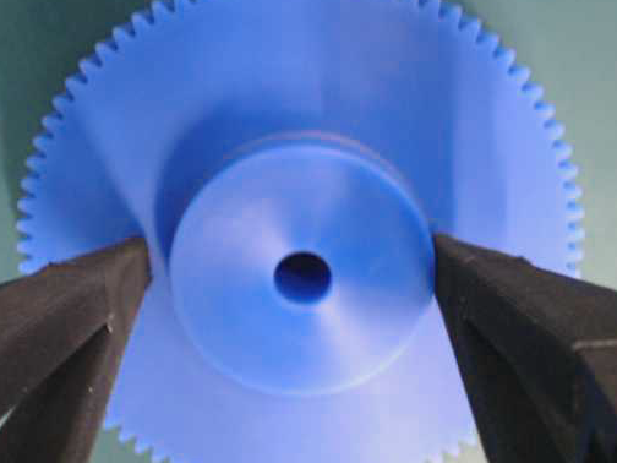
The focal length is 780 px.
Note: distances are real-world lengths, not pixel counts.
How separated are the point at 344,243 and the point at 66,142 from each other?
61 millimetres

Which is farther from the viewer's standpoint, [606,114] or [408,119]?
[606,114]

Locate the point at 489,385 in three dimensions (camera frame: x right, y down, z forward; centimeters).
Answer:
(3.1, 2.6, 13.4)

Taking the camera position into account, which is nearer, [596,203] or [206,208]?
[206,208]

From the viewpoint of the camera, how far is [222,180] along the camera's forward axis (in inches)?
5.99

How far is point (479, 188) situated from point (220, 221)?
54 mm

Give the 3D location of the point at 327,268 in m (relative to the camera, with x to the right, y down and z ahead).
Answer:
(0.004, 0.008, 0.160)

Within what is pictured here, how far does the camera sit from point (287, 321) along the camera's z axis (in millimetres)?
159

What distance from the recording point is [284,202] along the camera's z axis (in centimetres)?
15.3

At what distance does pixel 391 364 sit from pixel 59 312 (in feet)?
0.251

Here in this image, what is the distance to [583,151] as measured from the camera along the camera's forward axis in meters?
0.183

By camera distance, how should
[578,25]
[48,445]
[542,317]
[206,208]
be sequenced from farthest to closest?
[578,25] > [206,208] > [48,445] > [542,317]

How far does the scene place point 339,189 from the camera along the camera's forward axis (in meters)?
0.152

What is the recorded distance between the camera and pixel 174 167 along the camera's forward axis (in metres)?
0.160

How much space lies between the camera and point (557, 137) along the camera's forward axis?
0.164 meters

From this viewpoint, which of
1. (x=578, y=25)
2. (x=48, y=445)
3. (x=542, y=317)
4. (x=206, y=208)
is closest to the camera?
(x=542, y=317)

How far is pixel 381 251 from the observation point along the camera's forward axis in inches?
6.09

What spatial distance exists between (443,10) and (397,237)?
1.85 inches

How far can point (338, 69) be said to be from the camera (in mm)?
156

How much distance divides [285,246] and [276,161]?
1.7cm

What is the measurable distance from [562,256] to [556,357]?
0.075 meters

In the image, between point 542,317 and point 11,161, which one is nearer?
point 542,317

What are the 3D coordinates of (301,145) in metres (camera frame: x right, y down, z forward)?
(-0.001, -0.017, 0.151)
